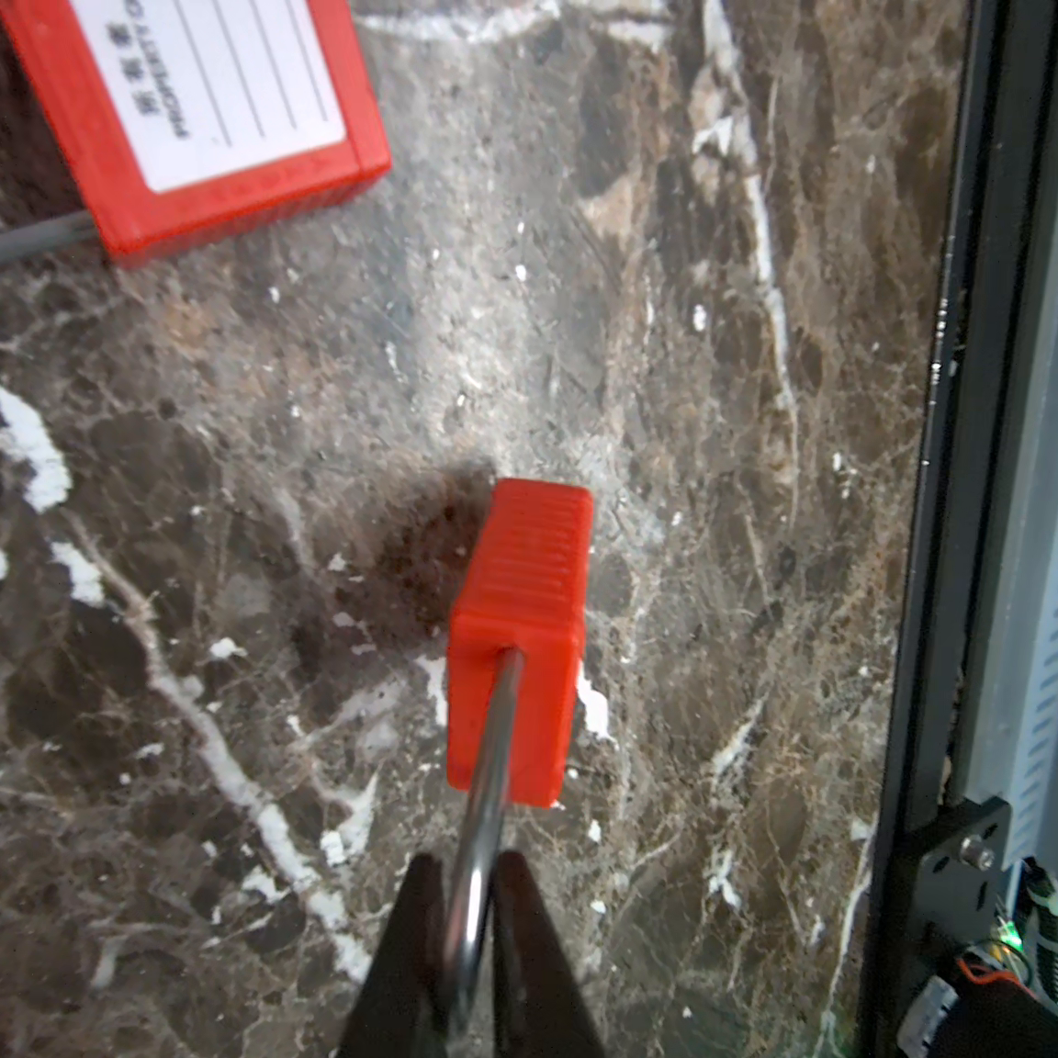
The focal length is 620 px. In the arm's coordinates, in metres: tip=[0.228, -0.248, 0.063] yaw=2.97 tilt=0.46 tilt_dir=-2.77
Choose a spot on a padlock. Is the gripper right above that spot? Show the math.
Padlock: at (210, 108)
Where the gripper would land: (368, 719)
Error right in the picture ≈ -0.024 m
Error up in the picture ≈ 0.105 m
Picture right, in the arm's axes = (cos(yaw), sin(yaw)) = (cos(2.97), sin(2.97)) = (-0.985, 0.171)
Picture up, in the arm's axes = (-sin(yaw), cos(yaw)) = (-0.171, -0.985)
Move = error right × picture right + error up × picture up = -0.024 × (-0.985, 0.171) + 0.105 × (-0.171, -0.985) = (0.006, -0.108) m
Goal = tip + move = (0.228, -0.248) + (0.006, -0.108) = (0.234, -0.356) m
Length of the move = √(0.006² + (-0.108)²) = 0.108 m
Lined up (within 0.02 m)? 0.108 ≥ 0.02, so no
